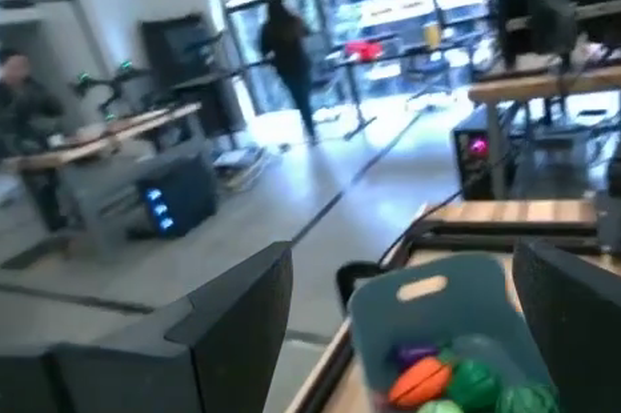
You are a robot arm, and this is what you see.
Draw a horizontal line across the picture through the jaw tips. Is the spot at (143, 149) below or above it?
above
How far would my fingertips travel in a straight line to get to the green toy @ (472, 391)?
40.7cm
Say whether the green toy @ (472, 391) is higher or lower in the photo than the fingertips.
lower
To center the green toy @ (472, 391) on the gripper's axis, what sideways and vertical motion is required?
10.6cm to the right, then 30.1cm down
